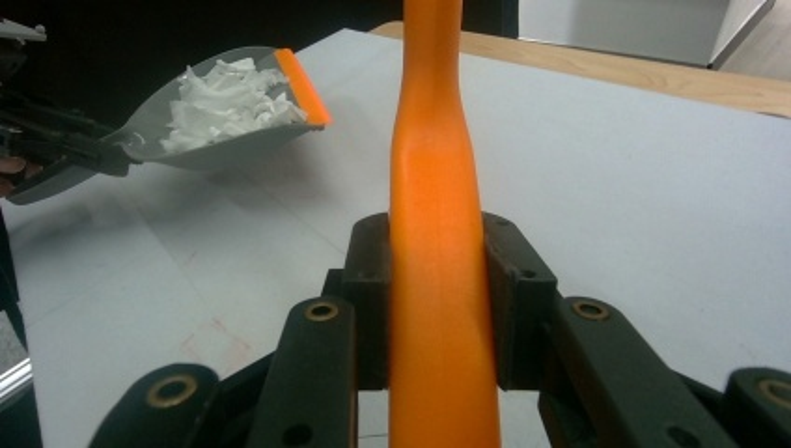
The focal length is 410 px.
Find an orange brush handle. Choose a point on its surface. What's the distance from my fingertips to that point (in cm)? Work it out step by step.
Where the fingertips would meet: at (426, 247), depth ≈ 11.2 cm
Orange brush handle: at (443, 383), depth ≈ 7.7 cm
Ahead = object depth − fingertip depth = 7.7 − 11.2 = -3.5 cm
Right of the fingertips ≈ 0.0 cm
Down from the fingertips ≈ 2.4 cm
Total distance = √(ahead² + right² + down²) = √((-3.5)² + 0.0² + 2.4²) = 4.2 cm
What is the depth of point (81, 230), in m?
0.37
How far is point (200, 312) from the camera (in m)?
0.27
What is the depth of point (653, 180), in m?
0.29
